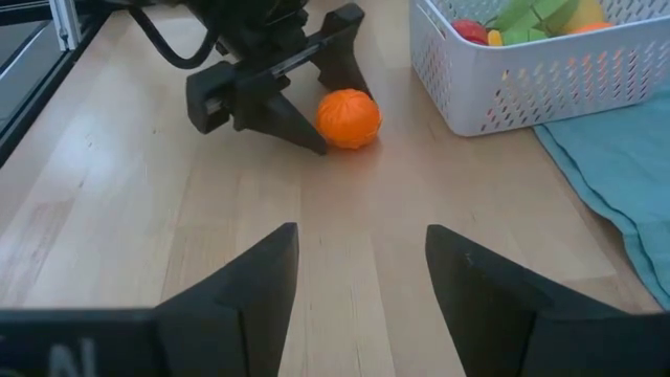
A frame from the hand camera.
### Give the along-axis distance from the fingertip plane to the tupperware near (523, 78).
14.5 centimeters.

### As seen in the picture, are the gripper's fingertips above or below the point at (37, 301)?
Above.

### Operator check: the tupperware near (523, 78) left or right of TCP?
Right.

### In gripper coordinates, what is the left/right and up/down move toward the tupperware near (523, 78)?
11.8 centimeters right; 4.4 centimeters up.

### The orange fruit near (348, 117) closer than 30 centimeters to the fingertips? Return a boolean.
True

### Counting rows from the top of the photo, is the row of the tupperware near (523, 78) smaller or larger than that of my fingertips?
Smaller.

